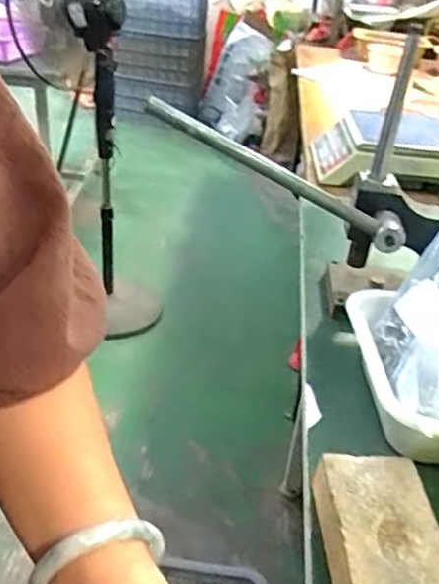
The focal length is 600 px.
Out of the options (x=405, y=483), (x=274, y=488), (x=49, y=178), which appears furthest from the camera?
(x=274, y=488)

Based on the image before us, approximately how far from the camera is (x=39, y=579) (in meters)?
0.271

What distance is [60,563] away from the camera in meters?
0.268

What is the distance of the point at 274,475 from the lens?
5.027 ft

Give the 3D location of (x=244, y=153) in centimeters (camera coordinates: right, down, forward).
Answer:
(2.9, -16.0, 70.6)

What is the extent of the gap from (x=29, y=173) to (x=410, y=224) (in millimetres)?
626

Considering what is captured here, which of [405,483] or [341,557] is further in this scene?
[405,483]

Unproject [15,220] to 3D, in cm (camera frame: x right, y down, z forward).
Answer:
(-9.2, -3.2, 27.3)

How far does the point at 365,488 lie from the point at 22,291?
36.5 centimetres

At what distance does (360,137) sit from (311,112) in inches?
23.58

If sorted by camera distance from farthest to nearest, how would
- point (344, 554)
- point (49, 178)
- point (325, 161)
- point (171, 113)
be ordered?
point (325, 161)
point (171, 113)
point (344, 554)
point (49, 178)

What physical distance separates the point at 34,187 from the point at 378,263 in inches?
28.36

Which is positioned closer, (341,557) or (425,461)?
(341,557)

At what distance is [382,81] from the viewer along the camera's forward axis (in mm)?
2250

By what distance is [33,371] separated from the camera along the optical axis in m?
0.290

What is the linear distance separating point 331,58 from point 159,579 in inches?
104.65

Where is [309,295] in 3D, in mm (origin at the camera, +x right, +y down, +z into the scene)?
(131, 6, 874)

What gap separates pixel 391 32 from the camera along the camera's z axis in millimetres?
2536

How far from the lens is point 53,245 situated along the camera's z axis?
0.911 feet

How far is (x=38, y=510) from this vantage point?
0.948 ft

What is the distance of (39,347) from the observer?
0.938 ft

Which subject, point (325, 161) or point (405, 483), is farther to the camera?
point (325, 161)

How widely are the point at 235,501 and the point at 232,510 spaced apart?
0.025 meters
